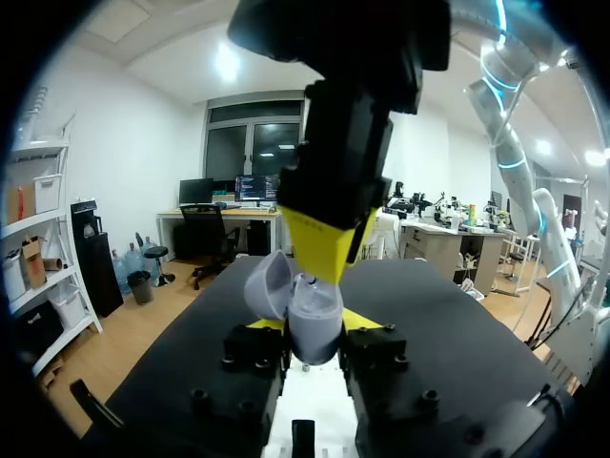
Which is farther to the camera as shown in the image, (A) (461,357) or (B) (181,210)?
(B) (181,210)

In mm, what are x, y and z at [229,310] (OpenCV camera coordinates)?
(-170, 155, 356)

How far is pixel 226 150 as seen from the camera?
2839mm

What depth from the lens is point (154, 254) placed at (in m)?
1.630

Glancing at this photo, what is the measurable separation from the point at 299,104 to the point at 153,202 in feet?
8.337

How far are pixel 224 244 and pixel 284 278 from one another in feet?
6.175

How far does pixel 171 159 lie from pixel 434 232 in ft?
10.681

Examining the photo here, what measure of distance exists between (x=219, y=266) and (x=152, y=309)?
0.965 metres

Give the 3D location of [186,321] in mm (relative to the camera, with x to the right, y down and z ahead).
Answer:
(-242, 166, 298)

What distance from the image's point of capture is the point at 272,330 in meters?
0.085

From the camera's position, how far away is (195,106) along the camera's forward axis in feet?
7.984

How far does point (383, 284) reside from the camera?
495mm

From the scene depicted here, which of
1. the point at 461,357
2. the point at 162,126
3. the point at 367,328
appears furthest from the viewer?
the point at 162,126

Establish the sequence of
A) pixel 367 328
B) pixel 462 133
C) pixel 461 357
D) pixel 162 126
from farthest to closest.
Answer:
pixel 462 133 → pixel 162 126 → pixel 461 357 → pixel 367 328

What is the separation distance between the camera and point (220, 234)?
172.2cm

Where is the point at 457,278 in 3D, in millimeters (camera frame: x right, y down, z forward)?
(1278, 400, 1432)

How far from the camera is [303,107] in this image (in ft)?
8.611

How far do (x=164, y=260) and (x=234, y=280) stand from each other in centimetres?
259.3

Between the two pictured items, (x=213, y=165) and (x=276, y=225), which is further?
(x=213, y=165)

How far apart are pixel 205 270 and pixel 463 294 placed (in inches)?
91.83

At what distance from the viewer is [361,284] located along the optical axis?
0.500 m

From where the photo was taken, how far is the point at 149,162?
1780 mm

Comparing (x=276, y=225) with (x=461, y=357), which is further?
(x=276, y=225)
